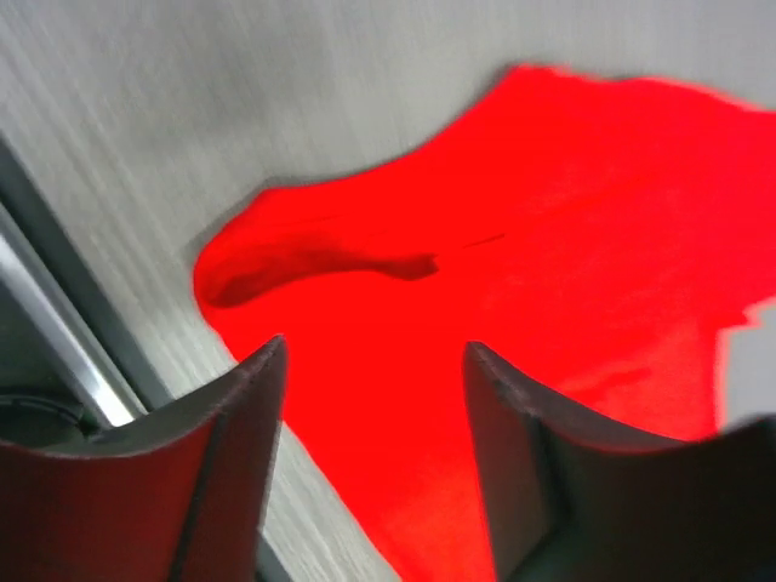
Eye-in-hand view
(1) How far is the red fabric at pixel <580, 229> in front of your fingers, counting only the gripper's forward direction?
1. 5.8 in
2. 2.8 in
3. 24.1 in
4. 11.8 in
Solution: 1. 5.8 in
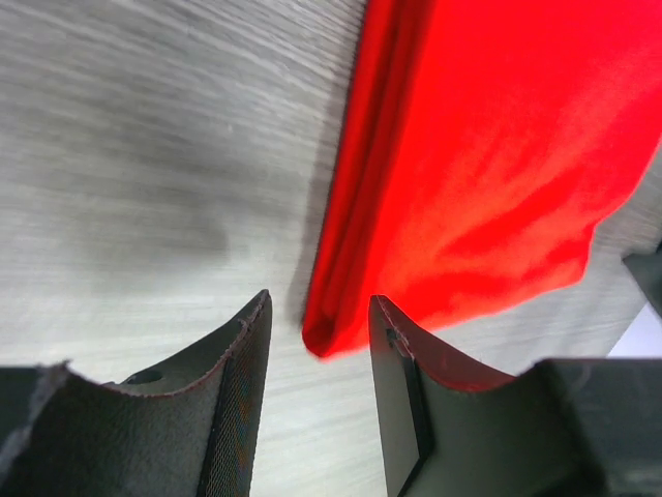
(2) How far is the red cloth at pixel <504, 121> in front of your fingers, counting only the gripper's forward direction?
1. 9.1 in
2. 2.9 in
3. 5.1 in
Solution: 2. 2.9 in
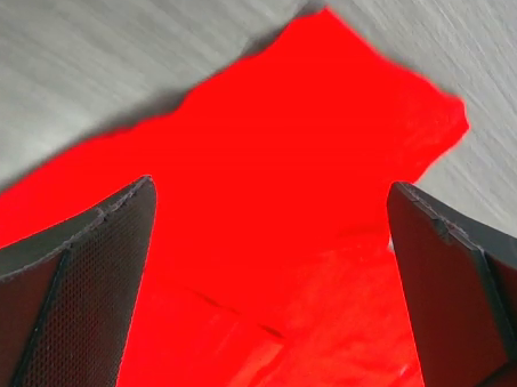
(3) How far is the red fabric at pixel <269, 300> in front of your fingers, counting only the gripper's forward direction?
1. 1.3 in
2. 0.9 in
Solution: 2. 0.9 in
